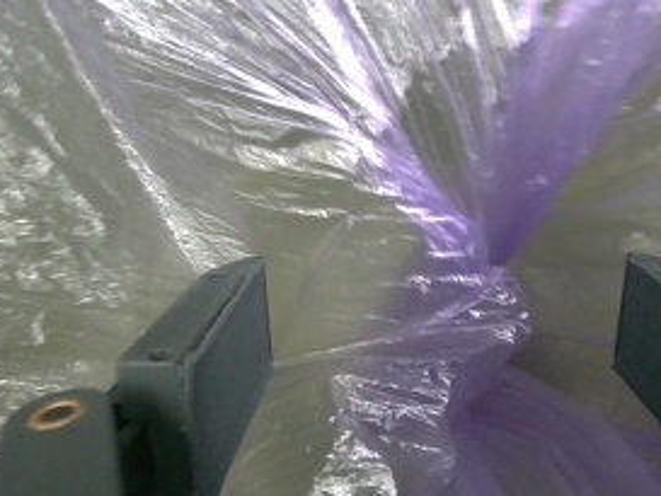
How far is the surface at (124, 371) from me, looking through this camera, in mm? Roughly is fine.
68 millimetres

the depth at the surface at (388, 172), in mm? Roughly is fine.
160 millimetres

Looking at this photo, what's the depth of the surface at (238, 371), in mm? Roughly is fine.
87 millimetres

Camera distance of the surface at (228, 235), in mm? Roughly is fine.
170 millimetres

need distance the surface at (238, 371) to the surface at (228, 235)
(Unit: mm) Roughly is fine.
88 millimetres

